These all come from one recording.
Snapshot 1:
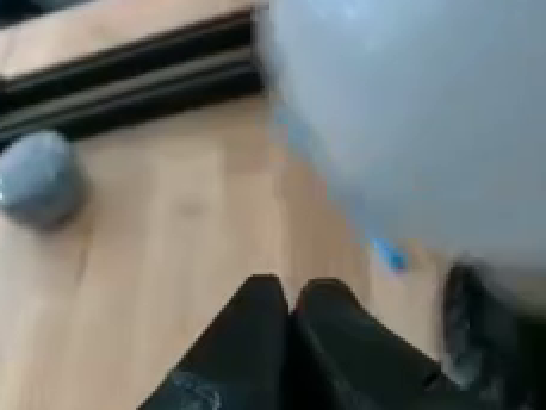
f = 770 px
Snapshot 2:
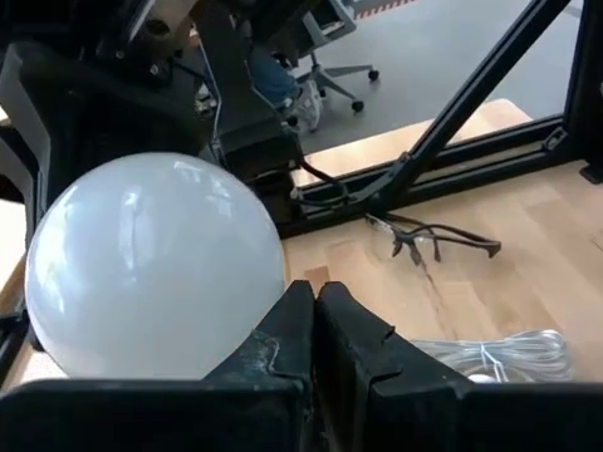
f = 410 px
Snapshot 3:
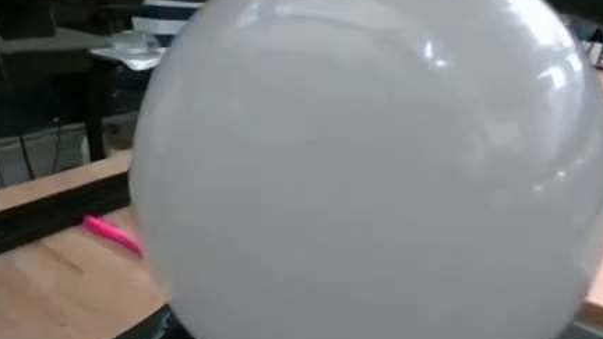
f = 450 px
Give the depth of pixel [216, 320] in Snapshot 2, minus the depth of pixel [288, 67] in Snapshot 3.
1.2 inches.
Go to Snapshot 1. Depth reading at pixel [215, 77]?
Around 20.6 inches.
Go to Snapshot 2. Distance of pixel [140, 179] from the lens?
Around 3.5 inches.
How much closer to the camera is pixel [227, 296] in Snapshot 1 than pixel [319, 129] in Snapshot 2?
74.8 inches.
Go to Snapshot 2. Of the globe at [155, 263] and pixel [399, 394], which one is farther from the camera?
The globe at [155, 263].
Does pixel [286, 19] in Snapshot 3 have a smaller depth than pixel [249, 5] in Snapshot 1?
Yes.
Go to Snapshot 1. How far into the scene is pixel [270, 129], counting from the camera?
Around 19.6 inches.
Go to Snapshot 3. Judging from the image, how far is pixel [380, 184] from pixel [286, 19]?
Around 0.9 inches.
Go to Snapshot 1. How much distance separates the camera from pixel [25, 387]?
Around 17.1 inches.
